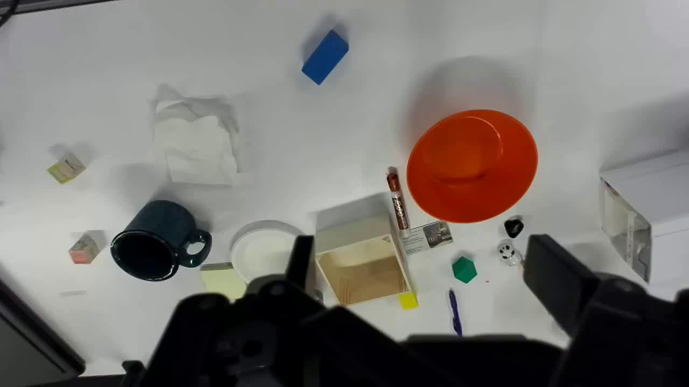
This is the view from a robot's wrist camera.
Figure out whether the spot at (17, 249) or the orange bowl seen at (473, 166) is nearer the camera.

The orange bowl seen at (473, 166).

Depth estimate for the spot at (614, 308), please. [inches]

Around 3.9 in.

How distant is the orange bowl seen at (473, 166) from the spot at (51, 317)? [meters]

Around 0.904 m.

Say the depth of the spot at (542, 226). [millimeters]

Around 662 mm.

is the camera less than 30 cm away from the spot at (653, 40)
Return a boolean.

False

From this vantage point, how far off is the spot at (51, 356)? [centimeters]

Around 84.4 cm.

